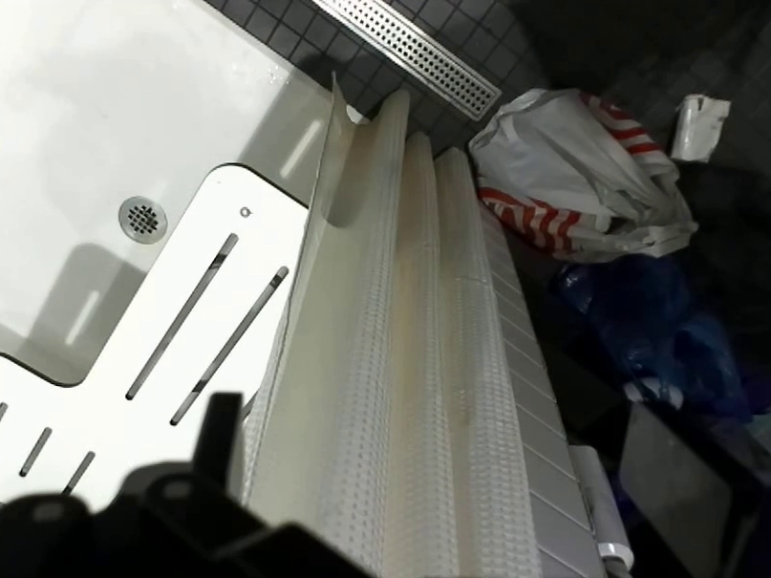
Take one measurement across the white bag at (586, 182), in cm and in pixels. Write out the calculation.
Physical size ≈ 31.0 cm
Edge pixels: (526, 237), (644, 131)
Apparent size = √((644 - 526)² + (237 - 131)²) = 159 px
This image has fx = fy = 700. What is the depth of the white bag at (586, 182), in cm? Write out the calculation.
Distance = focal length × physical size / apparent size = 700 × 31.0 / 159 = 136.5 cm
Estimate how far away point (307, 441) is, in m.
0.564
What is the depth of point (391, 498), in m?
0.563
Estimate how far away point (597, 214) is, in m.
1.383
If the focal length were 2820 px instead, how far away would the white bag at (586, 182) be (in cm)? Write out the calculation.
Distance = focal length × physical size / apparent size = 2820 × 31.0 / 159 = 549.8 cm
